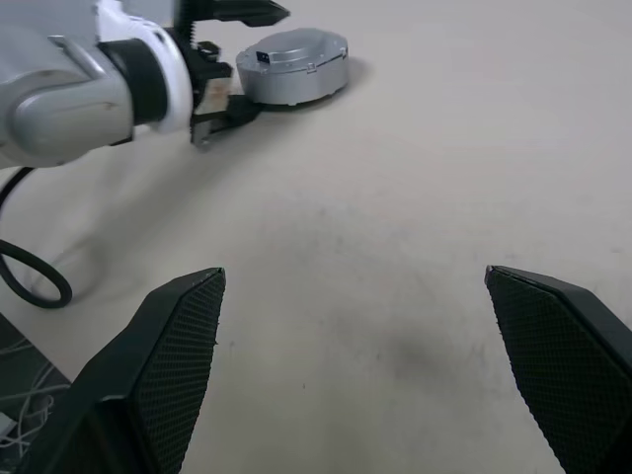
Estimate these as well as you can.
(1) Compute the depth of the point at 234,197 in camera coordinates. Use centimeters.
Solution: around 25.7 cm
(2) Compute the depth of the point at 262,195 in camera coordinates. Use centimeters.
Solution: around 25.3 cm
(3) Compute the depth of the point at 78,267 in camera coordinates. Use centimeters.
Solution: around 24.2 cm
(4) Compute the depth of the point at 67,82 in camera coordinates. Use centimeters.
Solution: around 19.2 cm
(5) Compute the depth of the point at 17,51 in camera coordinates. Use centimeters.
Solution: around 18.2 cm
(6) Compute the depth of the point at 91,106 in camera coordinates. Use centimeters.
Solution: around 19.9 cm
